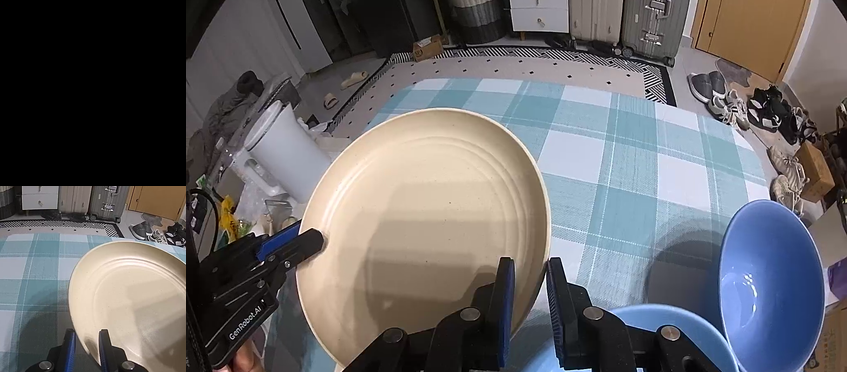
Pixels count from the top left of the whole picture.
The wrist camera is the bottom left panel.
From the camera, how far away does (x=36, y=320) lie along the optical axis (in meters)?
0.283

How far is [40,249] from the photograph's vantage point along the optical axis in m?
0.440

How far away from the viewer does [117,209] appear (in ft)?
5.919

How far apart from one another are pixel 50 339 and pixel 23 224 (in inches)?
69.25

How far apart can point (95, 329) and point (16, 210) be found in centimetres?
210.7

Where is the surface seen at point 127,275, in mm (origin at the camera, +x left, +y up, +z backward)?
(-44, 4, -202)

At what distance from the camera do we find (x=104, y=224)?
1926mm

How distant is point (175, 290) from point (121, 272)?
0.082m

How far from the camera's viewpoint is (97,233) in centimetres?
172.3

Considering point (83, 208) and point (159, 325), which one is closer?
point (159, 325)

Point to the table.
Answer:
(5,295)

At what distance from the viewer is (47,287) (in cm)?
34.5

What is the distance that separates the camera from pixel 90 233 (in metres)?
1.699

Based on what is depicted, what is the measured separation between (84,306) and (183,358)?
128mm

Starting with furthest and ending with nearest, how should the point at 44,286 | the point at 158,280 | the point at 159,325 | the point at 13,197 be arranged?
the point at 13,197 → the point at 44,286 → the point at 158,280 → the point at 159,325

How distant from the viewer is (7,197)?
1542 mm

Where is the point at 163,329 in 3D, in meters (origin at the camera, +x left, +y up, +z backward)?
(-0.082, -0.056, -0.168)
